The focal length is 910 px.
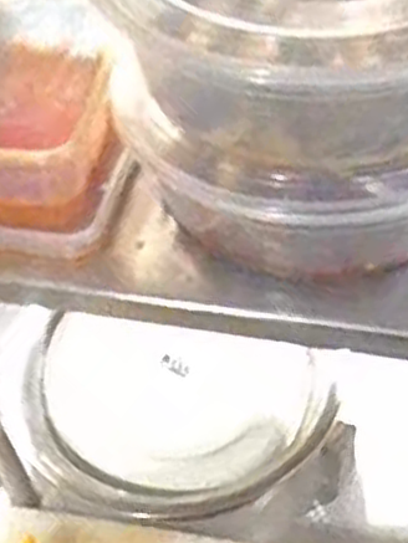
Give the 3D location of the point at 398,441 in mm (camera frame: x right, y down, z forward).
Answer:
(169, 147, 772)

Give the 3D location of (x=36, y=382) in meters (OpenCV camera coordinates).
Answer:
(-0.145, 0.096, 0.792)

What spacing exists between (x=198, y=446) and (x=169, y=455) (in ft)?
0.089

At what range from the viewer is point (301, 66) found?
1.538ft

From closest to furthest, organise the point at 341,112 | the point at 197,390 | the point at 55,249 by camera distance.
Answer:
the point at 341,112
the point at 55,249
the point at 197,390

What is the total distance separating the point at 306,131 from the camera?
1.542 feet

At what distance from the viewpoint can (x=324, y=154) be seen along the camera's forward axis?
1.571 feet

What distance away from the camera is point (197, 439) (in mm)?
751

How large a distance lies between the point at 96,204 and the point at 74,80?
0.233 feet

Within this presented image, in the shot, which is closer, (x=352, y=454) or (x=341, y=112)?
(x=341, y=112)

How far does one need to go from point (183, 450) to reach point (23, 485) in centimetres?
15.0

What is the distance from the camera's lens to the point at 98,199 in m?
0.552

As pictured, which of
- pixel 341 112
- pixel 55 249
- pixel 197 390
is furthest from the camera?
pixel 197 390

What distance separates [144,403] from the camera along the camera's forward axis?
2.515 ft

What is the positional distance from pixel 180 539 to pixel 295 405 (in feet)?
0.485

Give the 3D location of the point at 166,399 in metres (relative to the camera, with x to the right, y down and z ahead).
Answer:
(-0.032, 0.108, 0.763)

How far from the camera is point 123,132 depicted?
1.776ft

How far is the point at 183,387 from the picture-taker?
761 mm

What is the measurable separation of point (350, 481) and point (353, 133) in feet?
1.309

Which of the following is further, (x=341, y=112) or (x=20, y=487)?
(x=20, y=487)

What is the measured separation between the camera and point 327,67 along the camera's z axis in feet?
1.543

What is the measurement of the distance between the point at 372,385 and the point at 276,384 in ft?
0.285
